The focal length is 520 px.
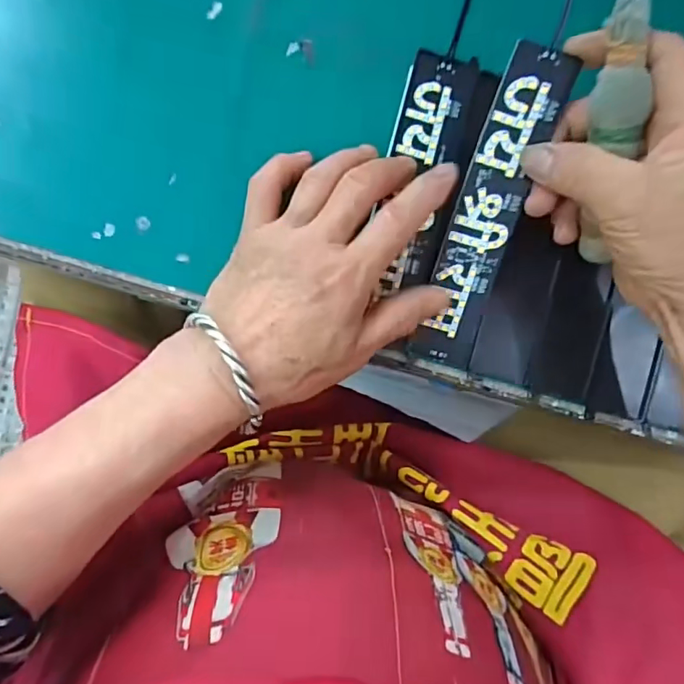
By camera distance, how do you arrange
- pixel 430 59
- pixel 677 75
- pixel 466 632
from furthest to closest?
pixel 430 59 → pixel 466 632 → pixel 677 75

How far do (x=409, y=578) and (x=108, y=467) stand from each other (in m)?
0.160

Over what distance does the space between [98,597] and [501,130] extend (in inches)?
13.12

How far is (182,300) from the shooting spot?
0.294m

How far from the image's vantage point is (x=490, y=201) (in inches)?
11.12

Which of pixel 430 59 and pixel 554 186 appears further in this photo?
pixel 430 59

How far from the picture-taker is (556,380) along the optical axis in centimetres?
31.6

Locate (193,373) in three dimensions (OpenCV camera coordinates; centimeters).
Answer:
(-7.1, 1.5, 24.7)

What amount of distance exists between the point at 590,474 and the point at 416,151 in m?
0.328

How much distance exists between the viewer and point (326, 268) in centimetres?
25.0

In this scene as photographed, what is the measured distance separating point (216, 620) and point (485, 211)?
24.8cm

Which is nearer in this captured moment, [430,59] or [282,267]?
[282,267]

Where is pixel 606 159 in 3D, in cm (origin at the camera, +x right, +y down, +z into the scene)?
(12.2, -8.5, 24.1)

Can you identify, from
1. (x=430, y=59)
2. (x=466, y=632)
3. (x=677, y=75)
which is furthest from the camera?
(x=430, y=59)

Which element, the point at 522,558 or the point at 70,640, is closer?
the point at 70,640

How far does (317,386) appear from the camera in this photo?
0.263 m

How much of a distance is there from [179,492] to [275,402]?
112 millimetres

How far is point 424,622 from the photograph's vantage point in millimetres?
253

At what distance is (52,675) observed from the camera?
27.9cm

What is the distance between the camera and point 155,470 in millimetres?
242

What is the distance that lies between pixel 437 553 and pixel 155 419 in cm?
17.7

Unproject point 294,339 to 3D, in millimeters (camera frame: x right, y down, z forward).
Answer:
(-23, -1, 249)

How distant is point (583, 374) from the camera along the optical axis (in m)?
0.315
